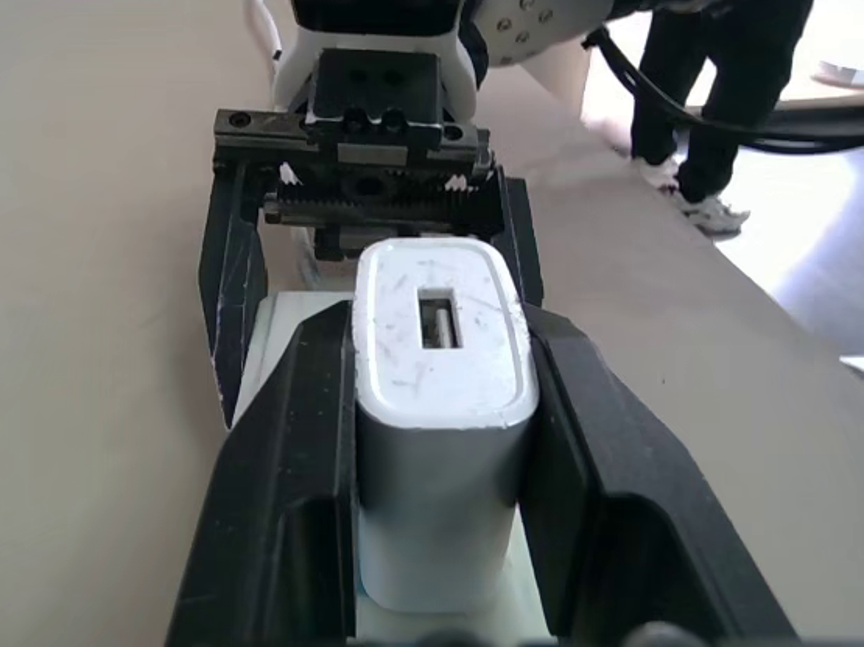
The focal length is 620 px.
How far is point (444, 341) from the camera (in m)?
0.080
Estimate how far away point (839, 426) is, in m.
0.178
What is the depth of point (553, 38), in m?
0.247
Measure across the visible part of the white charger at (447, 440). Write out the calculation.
Actual size ≈ 5.4 cm
Endpoints: (443, 239), (451, 612)
Size in pixels = √((451 − 443)² + (612 − 239)²) = 373 px
